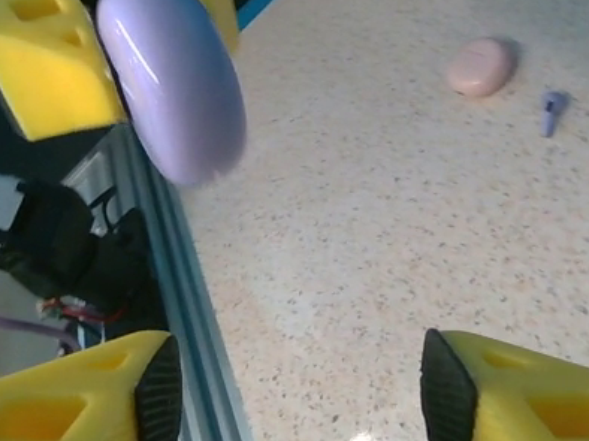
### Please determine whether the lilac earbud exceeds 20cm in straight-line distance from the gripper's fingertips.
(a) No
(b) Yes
(b) Yes

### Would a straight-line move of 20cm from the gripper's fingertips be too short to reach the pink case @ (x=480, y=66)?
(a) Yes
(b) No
(a) Yes

